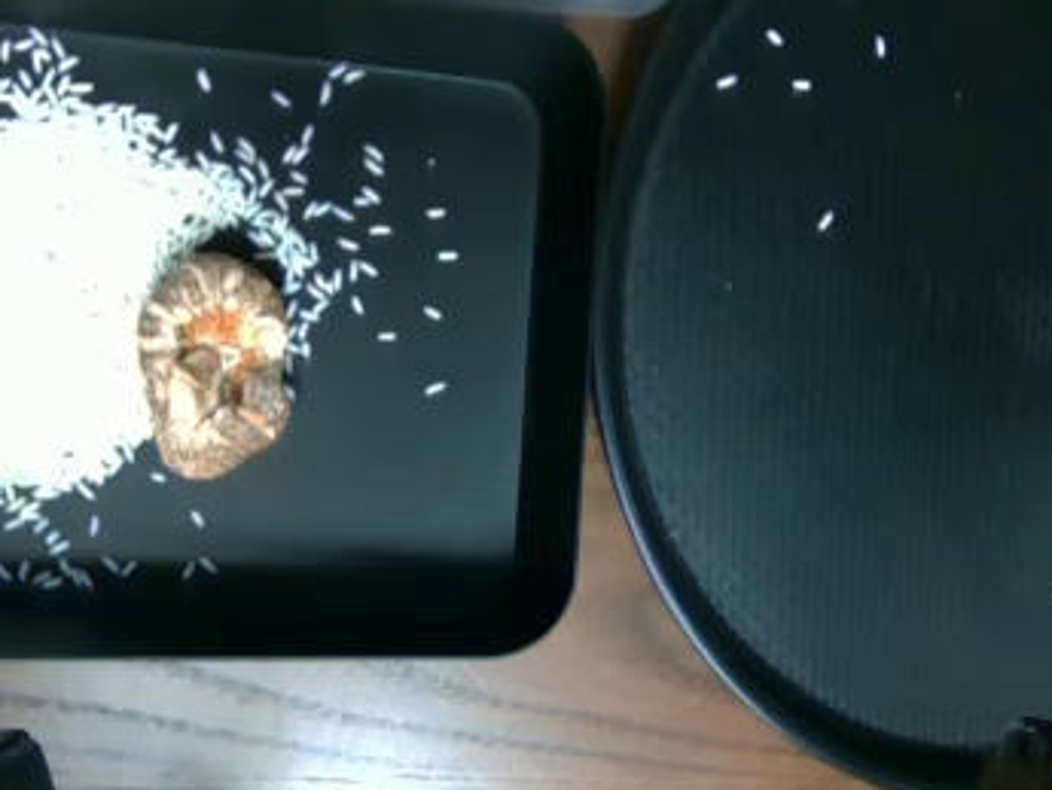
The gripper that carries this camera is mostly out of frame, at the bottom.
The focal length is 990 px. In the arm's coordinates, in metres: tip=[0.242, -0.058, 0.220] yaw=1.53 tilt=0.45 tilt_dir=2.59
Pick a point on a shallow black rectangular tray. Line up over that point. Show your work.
Shallow black rectangular tray: at (394, 529)
Where the gripper would land: (353, 482)
Error right in the picture ≈ 0.014 m
Error up in the picture ≈ -0.015 m
Picture right, in the arm's axes = (cos(yaw), sin(yaw)) = (cos(1.53), sin(1.53)) = (0.041, 0.999)
Picture up, in the arm's axes = (-sin(yaw), cos(yaw)) = (-0.999, 0.041)
Move = error right × picture right + error up × picture up = 0.014 × (0.041, 0.999) + (-0.015) × (-0.999, 0.041) = (0.016, 0.013) m
Target = tip + move = (0.242, -0.058) + (0.016, 0.013) = (0.258, -0.045) m
Distance to move = √(0.016² + 0.013²) = 0.021 m
Lined up before the move (within 0.02 m)? 0.021 ≥ 0.02, so no
